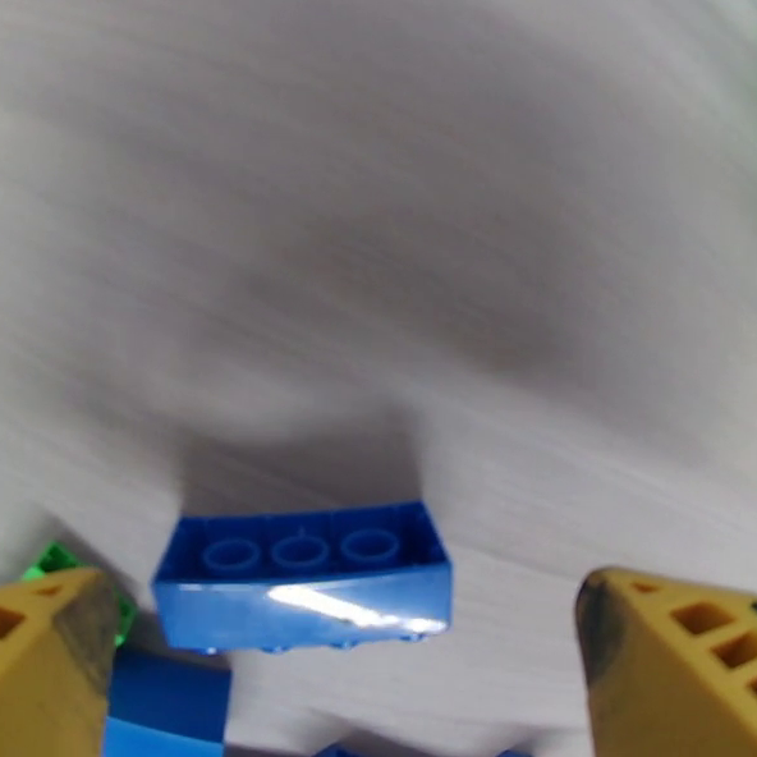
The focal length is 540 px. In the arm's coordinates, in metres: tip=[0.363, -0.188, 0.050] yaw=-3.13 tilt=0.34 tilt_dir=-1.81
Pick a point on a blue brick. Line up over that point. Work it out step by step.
Blue brick: pixel (304, 593)
Going straight down, the gripper lands at: (342, 588)
Gap right in the picture ≈ -0.007 m
Gap up in the picture ≈ -0.002 m
Picture right, in the arm's axes = (cos(yaw), sin(yaw)) = (cos(-3.13), sin(-3.13)) = (-1.000, -0.012)
Picture up, in the arm's axes = (-sin(yaw), cos(yaw)) = (0.012, -1.000)
Move = gap right * picture right + gap up * picture up = -0.007 * (-1.000, -0.012) + (-0.002) * (0.012, -1.000) = (0.007, 0.002) m
New position = tip + move = (0.363, -0.188) + (0.007, 0.002) = (0.370, -0.186) m
Distance to move = sqrt(0.007^2 + 0.002^2) = 0.007 m
Lined up before moving (within 0.02 m)? 0.007 < 0.02, so yes
